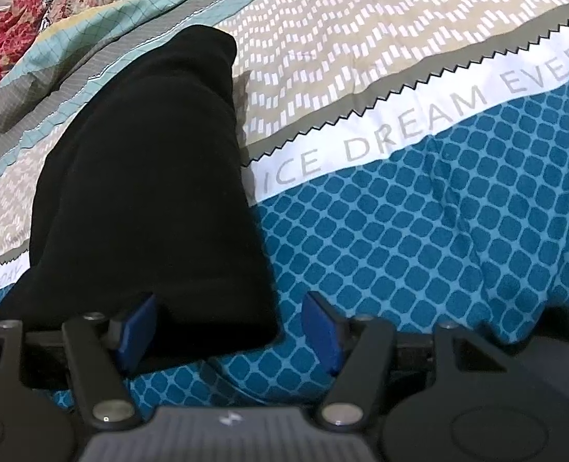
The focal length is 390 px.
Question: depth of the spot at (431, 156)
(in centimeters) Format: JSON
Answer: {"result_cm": 19.5}

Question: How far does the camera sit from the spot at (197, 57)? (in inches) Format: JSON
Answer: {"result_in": 10.2}

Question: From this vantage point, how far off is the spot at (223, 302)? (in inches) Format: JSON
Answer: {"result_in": 6.6}

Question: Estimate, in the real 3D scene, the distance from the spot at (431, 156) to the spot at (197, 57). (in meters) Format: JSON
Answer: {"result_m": 0.179}

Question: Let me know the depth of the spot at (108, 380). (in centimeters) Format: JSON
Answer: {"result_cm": 6.3}

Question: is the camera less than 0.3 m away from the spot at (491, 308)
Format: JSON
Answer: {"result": true}

